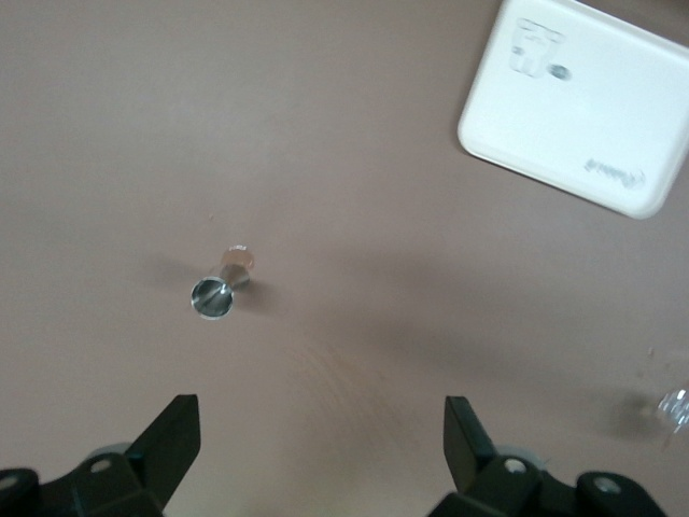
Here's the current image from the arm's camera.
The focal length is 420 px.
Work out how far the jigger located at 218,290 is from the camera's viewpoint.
Approximately 47.3 centimeters.
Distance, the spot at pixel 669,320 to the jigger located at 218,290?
Approximately 65.2 centimeters.
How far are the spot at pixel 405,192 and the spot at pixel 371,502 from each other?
Approximately 48.3 centimeters.
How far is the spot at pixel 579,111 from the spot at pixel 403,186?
Approximately 25.9 centimeters.
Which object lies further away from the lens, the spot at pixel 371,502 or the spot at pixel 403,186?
The spot at pixel 371,502.
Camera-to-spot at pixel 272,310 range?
Approximately 59.1 centimeters.
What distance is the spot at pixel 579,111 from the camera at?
Approximately 55.9 centimeters.
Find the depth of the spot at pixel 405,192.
Approximately 57.0 centimeters.
